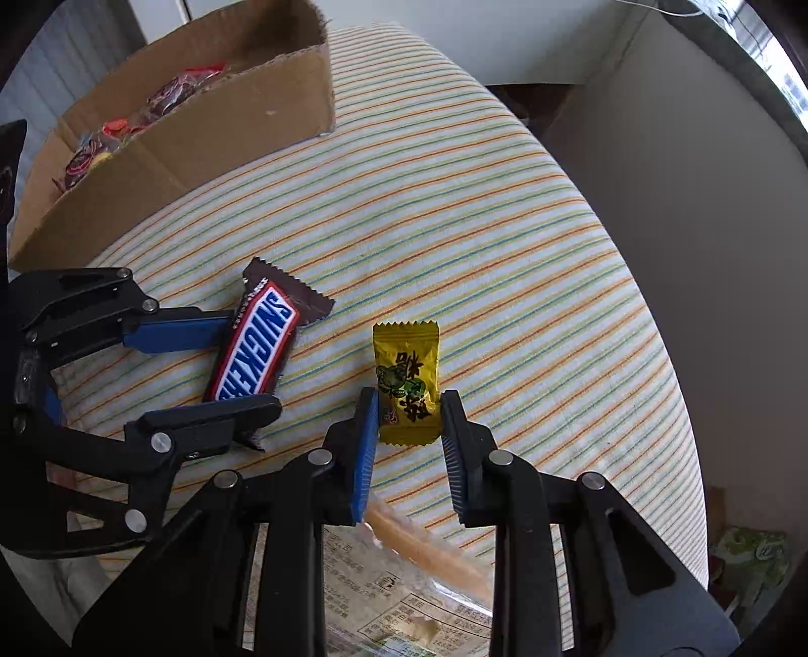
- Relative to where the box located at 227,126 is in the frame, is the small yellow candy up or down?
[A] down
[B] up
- A
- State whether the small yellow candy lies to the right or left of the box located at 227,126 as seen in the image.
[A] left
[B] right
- B
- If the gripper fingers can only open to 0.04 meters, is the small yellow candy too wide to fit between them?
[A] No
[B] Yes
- A
